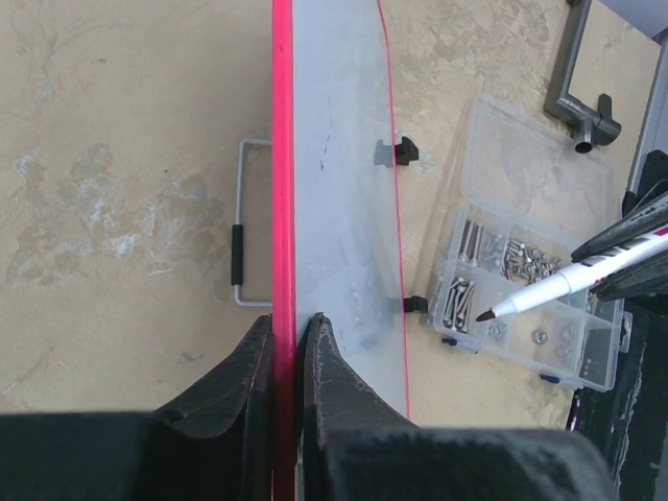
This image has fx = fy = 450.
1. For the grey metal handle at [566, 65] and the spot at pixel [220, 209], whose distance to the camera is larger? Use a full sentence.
Out of the grey metal handle at [566, 65] and the spot at pixel [220, 209], the one further from the camera is the grey metal handle at [566, 65].
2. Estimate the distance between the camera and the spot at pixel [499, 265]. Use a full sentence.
Seen from the camera, the spot at pixel [499, 265] lies at a depth of 46 cm.
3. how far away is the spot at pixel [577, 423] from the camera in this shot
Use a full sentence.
The spot at pixel [577, 423] is at a depth of 46 cm.
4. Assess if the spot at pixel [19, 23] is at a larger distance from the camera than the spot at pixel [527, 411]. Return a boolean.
false
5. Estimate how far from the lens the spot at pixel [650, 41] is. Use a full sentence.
The spot at pixel [650, 41] lies at roughly 62 cm from the camera.
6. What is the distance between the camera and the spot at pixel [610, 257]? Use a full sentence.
The camera sees the spot at pixel [610, 257] at a depth of 17 cm.
